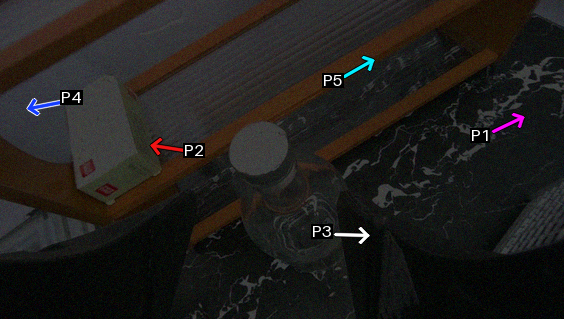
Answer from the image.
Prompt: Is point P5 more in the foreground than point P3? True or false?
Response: false

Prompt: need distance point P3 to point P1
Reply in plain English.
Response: ~38.3 cm

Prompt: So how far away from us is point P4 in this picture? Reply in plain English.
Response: 35.3 cm from the camera.

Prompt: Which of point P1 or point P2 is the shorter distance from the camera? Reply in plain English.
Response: That's point P2.

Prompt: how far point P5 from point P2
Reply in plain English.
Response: That's roughly 21.2 cm.

